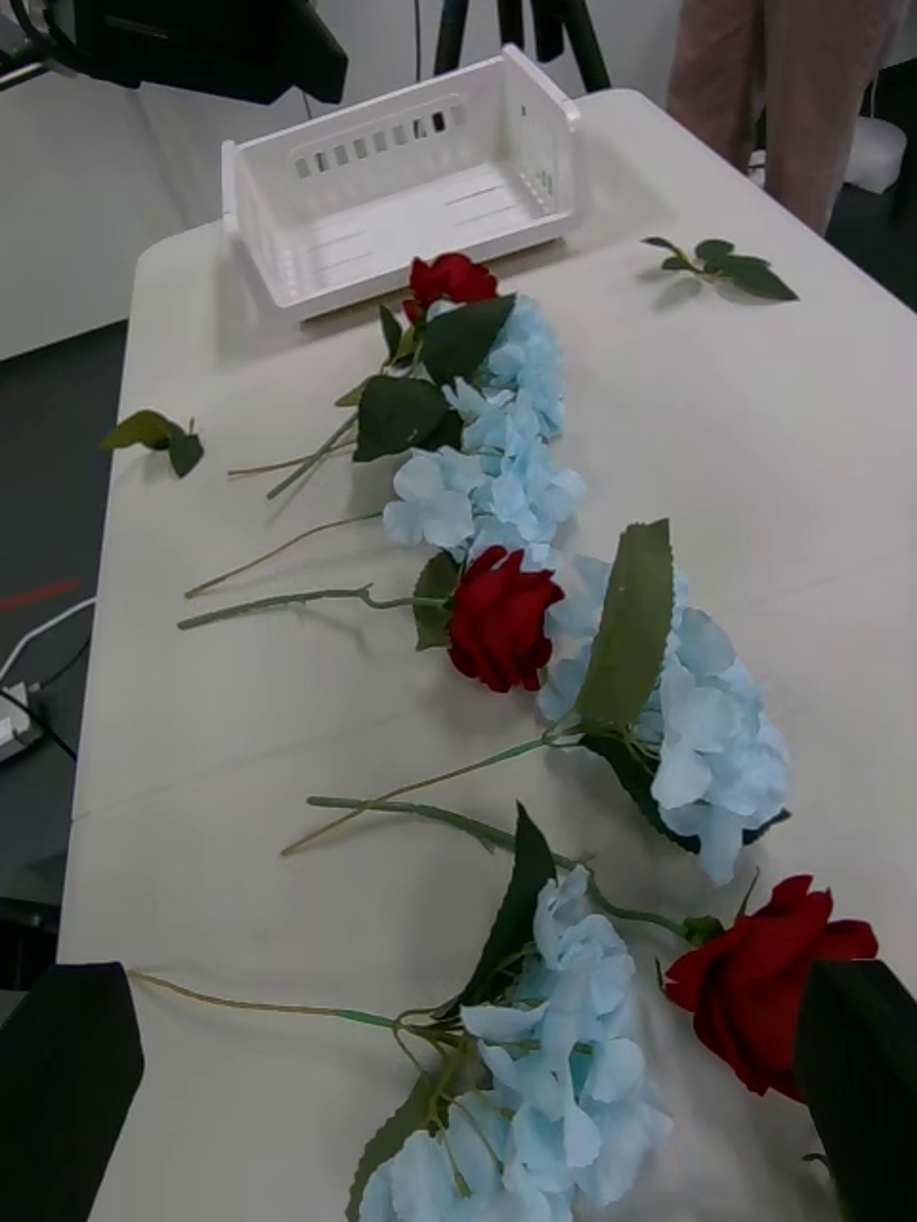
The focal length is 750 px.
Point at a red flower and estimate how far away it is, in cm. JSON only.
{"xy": [767, 986], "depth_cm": 30.3}
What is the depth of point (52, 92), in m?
2.01
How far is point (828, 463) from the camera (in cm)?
54.4
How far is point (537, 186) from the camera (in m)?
0.86
